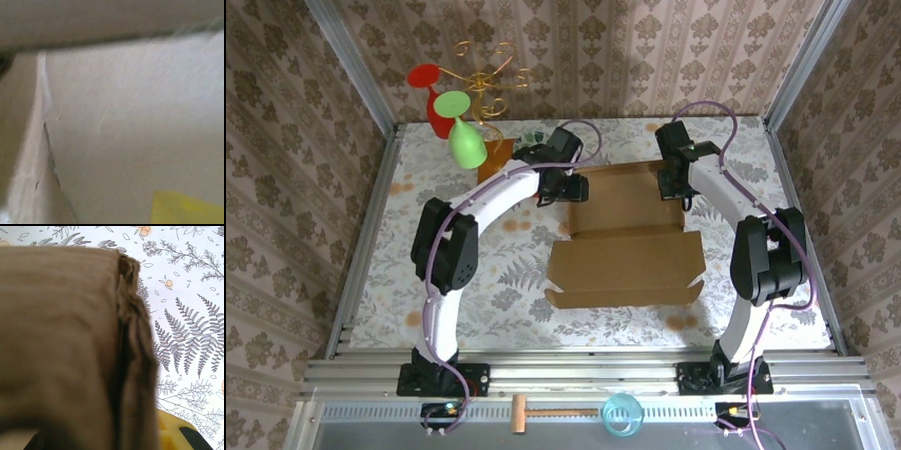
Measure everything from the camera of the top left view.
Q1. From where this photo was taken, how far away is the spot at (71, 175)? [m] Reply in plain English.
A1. In this image, the depth of the spot at (71, 175) is roughly 0.174 m.

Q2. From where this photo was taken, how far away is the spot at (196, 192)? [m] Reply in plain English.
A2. The range from the camera to the spot at (196, 192) is 0.197 m.

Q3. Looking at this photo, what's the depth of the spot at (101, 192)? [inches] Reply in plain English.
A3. The spot at (101, 192) appears at a camera distance of 7.1 in.

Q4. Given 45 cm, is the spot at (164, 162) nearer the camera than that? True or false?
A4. true

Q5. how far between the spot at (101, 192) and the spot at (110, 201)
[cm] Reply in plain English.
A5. The direct distance between the spot at (101, 192) and the spot at (110, 201) works out to 0.9 cm.

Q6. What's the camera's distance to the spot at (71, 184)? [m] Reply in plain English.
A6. The distance from the camera to the spot at (71, 184) is 0.176 m.

